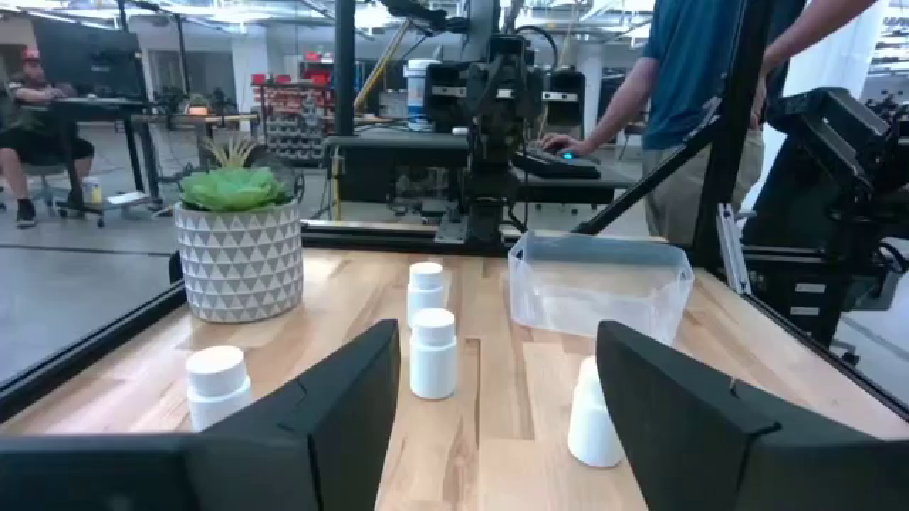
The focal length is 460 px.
Q: Under 70 cm from my fingertips to the bottles at (x=433, y=352)? (yes/no)
A: yes
